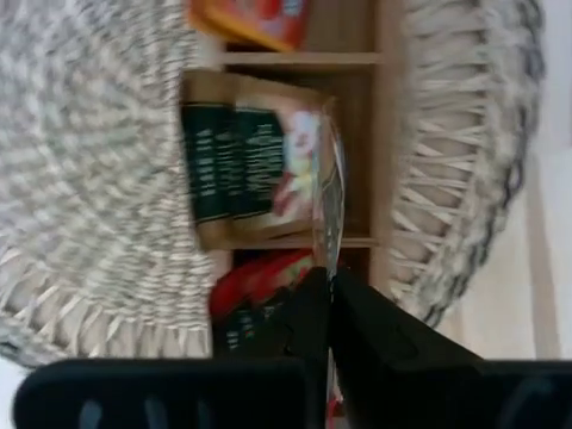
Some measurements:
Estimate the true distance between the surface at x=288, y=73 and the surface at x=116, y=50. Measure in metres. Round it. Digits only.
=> 0.10
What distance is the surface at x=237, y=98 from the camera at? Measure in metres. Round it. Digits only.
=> 0.15
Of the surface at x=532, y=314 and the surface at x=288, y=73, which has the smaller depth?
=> surface at x=288, y=73
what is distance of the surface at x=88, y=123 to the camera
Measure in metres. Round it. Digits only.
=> 0.21
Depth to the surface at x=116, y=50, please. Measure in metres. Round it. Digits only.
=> 0.20
